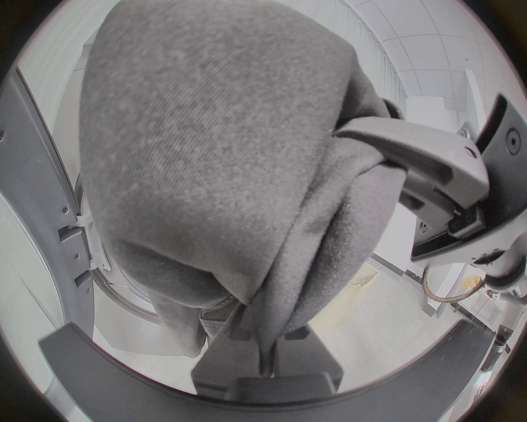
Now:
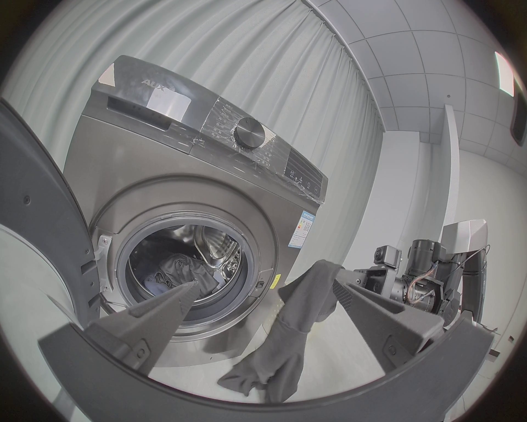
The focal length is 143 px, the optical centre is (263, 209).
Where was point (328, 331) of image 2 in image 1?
[360, 311]
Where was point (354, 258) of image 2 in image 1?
[384, 235]
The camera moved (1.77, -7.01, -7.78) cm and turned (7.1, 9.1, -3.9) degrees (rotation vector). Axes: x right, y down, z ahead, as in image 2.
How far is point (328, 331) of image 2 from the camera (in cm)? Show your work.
In image 1: (360, 311)
Lens distortion: too large to triangulate
Depth ≈ 81.0 cm
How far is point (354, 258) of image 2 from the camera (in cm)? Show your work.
In image 1: (384, 235)
Lens distortion: too large to triangulate
Depth ≈ 207.5 cm
